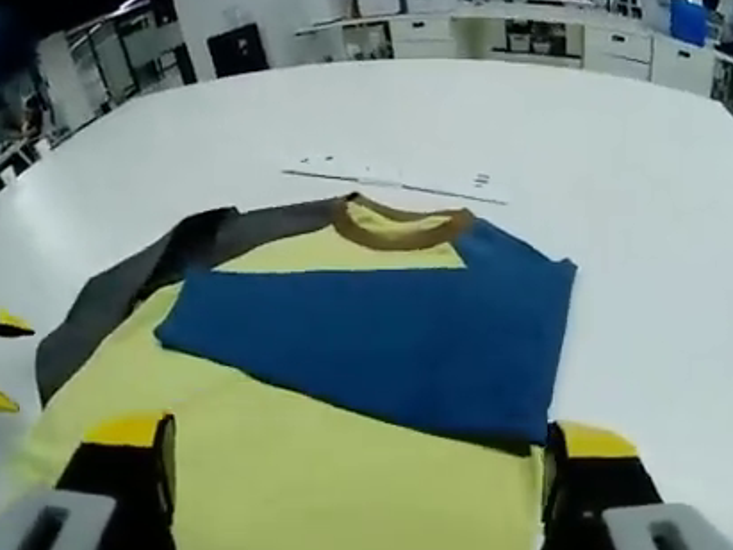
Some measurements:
Operator: Check: the thin strip at (450, 193) nearer than 30 in to camera? (Y/N)
Robot: Y.
Operator: Tell me: pixel (59, 275) or the shirt at (361, 409), which is nearer the camera?
Robot: The shirt at (361, 409).
Operator: Pixel (65, 250): how much farther than the white table at (655, 204) in inches?
Robot: ~5.1 in.
Operator: What's the straight distance from the white table at (655, 204) over to the thin strip at (450, 193) in inches?
Robot: ~9.1 in.
